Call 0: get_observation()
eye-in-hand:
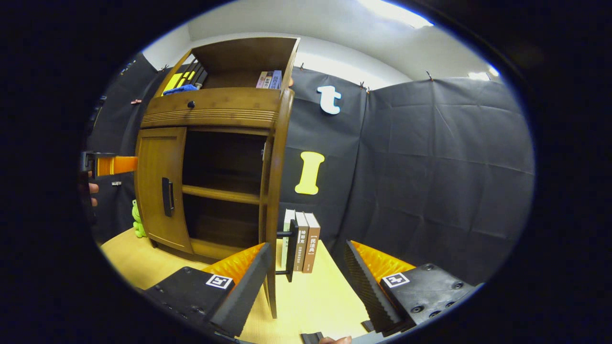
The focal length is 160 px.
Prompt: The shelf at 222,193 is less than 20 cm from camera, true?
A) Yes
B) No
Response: B) No

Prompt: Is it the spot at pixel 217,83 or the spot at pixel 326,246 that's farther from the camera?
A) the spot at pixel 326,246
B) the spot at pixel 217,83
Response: A) the spot at pixel 326,246

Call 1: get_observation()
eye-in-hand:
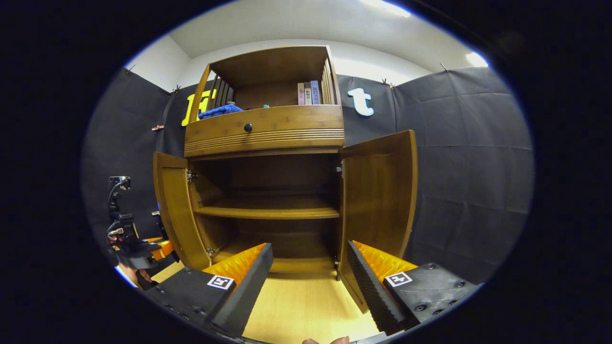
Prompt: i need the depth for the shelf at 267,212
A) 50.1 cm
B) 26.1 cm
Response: A) 50.1 cm

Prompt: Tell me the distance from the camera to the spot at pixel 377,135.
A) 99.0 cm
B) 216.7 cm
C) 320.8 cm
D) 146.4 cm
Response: A) 99.0 cm

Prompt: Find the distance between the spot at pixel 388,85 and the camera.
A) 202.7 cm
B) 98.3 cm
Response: B) 98.3 cm

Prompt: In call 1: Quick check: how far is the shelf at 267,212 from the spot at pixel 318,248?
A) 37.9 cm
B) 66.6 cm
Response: A) 37.9 cm

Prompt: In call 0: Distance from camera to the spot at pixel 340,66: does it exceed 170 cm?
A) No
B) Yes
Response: A) No

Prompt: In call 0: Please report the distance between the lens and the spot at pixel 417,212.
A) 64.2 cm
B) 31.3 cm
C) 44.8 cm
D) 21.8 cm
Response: A) 64.2 cm

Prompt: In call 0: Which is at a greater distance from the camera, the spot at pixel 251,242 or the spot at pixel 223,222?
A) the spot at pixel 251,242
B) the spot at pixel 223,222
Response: B) the spot at pixel 223,222

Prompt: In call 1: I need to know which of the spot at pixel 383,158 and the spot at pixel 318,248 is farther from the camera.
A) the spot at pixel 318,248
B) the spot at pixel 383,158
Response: A) the spot at pixel 318,248

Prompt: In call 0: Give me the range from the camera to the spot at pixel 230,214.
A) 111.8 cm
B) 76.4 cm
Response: B) 76.4 cm

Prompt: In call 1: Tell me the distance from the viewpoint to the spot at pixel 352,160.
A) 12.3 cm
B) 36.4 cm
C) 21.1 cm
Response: B) 36.4 cm

